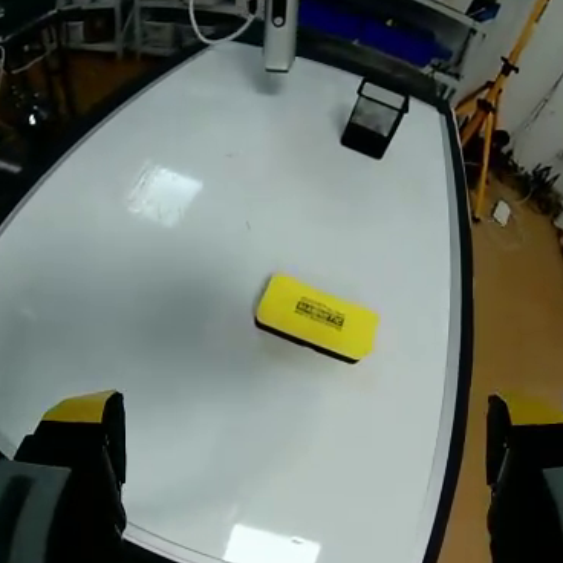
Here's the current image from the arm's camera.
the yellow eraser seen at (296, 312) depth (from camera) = 291 mm.
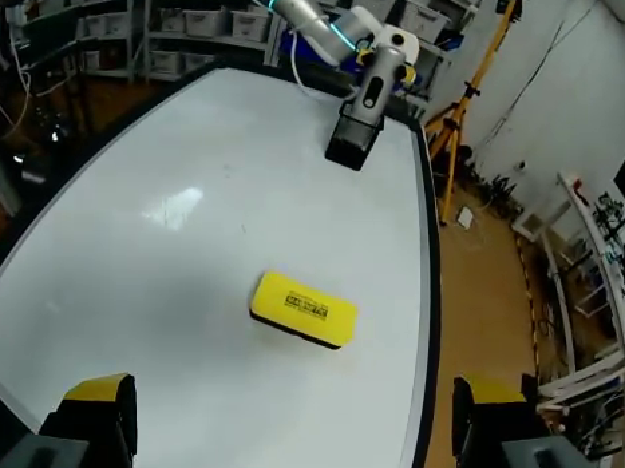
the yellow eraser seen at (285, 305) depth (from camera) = 292 mm.
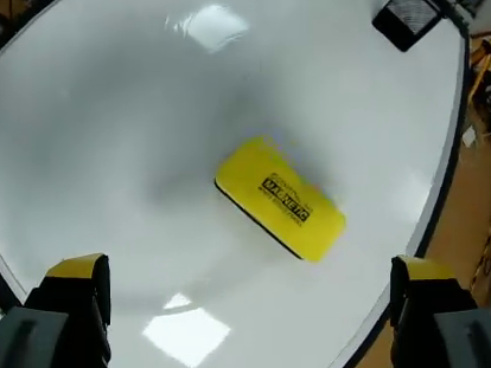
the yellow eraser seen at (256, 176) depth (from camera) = 194 mm.
